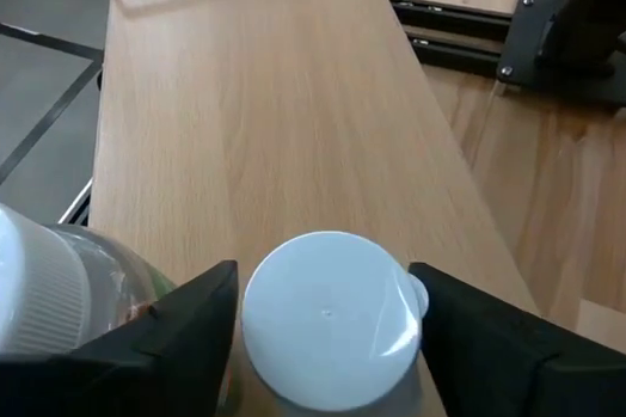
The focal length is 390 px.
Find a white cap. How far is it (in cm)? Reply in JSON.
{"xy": [333, 304], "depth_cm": 7.6}
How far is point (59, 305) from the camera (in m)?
0.068
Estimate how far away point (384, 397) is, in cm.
7.0
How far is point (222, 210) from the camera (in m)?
0.191
